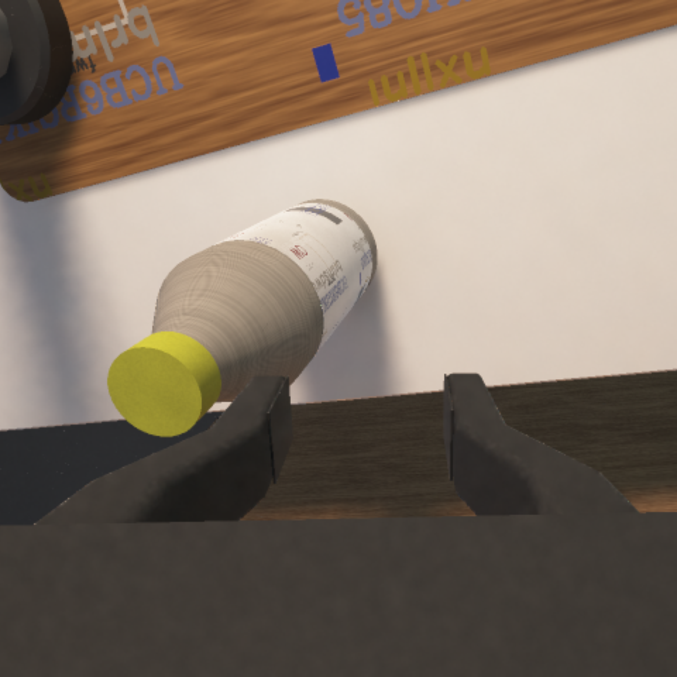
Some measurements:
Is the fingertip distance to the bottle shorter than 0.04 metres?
no
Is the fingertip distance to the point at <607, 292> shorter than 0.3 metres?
yes
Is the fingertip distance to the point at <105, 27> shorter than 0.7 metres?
yes
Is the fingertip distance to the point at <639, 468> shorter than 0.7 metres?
yes
